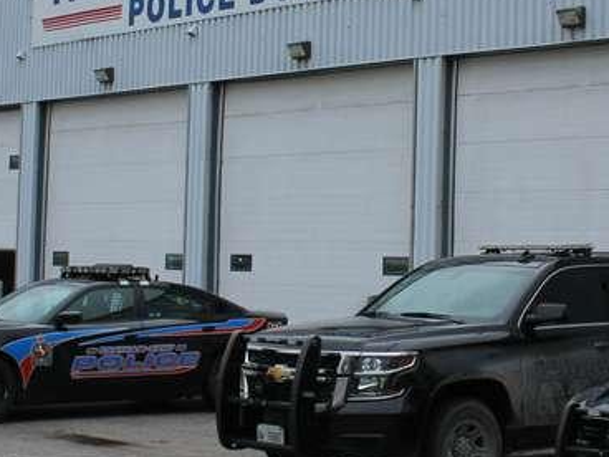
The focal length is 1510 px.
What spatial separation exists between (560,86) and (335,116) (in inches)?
155

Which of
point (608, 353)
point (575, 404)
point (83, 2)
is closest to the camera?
point (575, 404)

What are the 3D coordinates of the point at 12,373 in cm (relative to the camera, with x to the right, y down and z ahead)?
(-278, 138, 1468)

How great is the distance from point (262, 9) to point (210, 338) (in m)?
7.55

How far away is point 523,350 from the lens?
10.6 m

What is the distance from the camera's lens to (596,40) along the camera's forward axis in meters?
17.5

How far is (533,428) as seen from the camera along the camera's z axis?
1064 cm

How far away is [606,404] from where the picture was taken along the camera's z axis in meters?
8.81

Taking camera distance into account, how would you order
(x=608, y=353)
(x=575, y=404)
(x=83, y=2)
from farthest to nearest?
(x=83, y=2) > (x=608, y=353) > (x=575, y=404)

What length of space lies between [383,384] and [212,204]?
12954 millimetres

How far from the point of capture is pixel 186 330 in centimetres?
1570

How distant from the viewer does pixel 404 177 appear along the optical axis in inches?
783

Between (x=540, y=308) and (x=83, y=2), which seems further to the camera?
(x=83, y=2)

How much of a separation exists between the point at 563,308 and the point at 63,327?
6203 millimetres

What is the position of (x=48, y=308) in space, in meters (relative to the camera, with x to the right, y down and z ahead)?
(-2.54, 0.80, 15.30)

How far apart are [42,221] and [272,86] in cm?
608

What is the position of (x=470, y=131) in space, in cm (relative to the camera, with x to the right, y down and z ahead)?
(212, -123, 1914)

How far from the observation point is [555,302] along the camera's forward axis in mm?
11008

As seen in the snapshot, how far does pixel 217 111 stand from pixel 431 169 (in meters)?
4.77

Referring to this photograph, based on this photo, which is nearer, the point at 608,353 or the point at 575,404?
the point at 575,404

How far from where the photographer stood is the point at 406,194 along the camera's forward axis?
19825 millimetres

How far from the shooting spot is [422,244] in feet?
63.4
